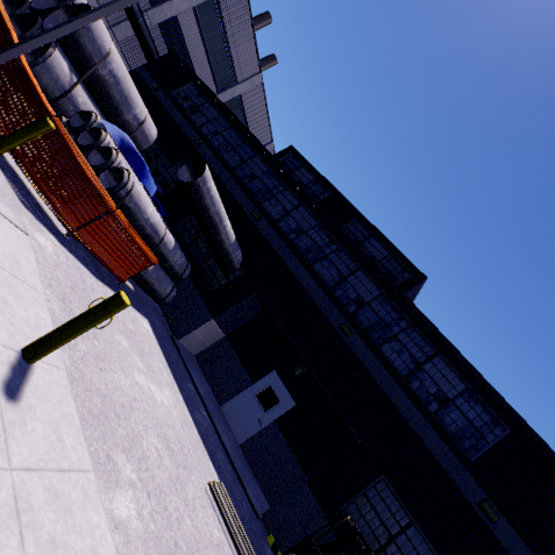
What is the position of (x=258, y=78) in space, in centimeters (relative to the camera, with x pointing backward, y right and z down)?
(-3093, -161, -1741)

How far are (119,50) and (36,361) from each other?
2661 centimetres

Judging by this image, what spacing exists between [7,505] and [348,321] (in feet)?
37.6

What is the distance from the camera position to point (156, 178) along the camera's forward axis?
17.9 meters

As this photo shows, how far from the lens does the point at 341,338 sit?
13.2 m

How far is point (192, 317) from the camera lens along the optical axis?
1422 centimetres

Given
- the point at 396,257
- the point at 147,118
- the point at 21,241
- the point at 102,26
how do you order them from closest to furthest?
the point at 21,241 → the point at 102,26 → the point at 147,118 → the point at 396,257

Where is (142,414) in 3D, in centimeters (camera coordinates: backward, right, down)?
(-683, -242, 243)

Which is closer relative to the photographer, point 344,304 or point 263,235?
point 344,304

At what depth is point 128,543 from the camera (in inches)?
172

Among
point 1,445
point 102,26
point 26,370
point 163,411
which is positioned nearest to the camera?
point 1,445

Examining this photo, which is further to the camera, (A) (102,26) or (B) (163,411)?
(A) (102,26)

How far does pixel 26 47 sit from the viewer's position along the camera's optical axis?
7141mm

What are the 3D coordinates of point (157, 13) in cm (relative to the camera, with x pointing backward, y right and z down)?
(-2280, -794, -1756)

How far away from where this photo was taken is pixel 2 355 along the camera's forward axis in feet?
12.0

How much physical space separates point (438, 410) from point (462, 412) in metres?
0.69

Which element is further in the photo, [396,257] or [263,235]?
[396,257]

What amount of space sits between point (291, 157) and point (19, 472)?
67.4 ft

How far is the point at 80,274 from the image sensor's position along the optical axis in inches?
304

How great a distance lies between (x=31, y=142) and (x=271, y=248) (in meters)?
9.39

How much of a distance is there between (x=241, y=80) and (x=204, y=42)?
4.93 meters

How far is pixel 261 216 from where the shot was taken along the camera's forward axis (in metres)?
15.8

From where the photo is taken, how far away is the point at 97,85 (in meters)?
13.2
